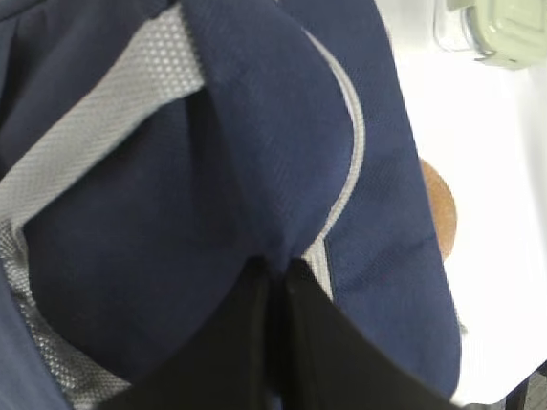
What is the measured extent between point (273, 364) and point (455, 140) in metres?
0.456

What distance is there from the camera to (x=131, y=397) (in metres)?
0.061

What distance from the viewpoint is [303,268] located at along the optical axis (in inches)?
4.36

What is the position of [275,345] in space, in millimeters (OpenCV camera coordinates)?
(1, 33, 112)

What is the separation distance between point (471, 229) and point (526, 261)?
9.8 centimetres

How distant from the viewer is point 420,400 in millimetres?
63

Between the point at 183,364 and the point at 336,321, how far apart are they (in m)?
0.030

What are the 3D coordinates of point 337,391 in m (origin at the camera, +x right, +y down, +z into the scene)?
(0.009, 0.025, 0.064)

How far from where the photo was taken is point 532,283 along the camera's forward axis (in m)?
0.557

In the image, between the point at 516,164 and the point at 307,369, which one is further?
the point at 516,164

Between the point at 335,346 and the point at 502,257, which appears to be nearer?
the point at 335,346

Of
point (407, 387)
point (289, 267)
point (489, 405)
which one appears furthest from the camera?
point (489, 405)

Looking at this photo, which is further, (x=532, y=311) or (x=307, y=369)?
(x=532, y=311)

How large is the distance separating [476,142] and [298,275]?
48.2cm

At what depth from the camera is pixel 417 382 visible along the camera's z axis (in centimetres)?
6.8

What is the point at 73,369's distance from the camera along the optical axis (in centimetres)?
14.6

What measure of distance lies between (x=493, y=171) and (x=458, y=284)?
14.0 centimetres

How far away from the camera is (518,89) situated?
1.879ft

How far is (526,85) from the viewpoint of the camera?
0.581 m

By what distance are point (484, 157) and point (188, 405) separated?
53.9 centimetres

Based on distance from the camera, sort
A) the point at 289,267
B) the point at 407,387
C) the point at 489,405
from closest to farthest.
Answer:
1. the point at 407,387
2. the point at 289,267
3. the point at 489,405

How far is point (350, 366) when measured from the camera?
0.237ft

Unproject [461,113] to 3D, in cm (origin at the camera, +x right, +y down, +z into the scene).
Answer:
(20.6, -10.1, 51.7)
